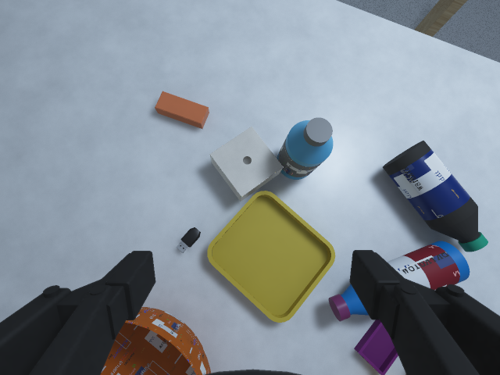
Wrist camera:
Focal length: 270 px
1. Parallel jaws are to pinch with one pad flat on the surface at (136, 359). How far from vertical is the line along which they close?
~0°.
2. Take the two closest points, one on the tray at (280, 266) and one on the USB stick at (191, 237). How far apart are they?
~18 millimetres.
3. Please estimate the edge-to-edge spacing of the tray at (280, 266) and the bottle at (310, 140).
~38 millimetres.
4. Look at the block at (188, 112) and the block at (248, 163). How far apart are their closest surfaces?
~52 millimetres.
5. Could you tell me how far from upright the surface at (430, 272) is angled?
~79°.
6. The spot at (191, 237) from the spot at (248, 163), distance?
~129 millimetres.
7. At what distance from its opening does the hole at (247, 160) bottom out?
~10 millimetres.
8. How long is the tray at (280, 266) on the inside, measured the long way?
~133 millimetres.
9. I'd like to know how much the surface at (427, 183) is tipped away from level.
~35°.
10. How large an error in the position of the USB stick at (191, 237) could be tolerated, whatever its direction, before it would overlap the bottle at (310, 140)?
~148 millimetres.
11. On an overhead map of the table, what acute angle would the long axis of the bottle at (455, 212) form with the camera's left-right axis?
~56°.
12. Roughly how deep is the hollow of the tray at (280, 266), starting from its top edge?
~15 millimetres.
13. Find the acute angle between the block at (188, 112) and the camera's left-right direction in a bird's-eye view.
~19°.
